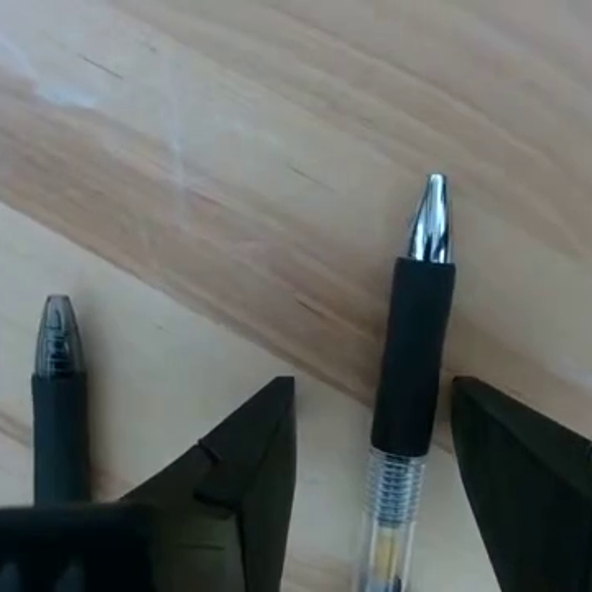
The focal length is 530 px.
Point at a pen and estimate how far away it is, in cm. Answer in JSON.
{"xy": [425, 270], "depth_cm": 9.7}
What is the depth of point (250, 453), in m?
0.071
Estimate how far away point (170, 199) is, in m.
0.105
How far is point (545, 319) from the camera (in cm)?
10.1
